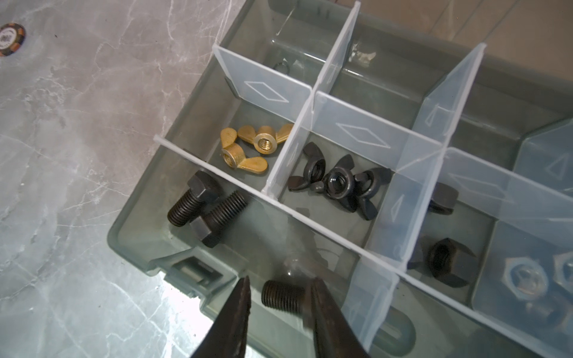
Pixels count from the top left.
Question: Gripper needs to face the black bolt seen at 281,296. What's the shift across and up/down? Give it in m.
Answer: Move the gripper 0.002 m to the right and 0.040 m down.

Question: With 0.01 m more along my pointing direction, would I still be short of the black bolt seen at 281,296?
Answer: Yes.

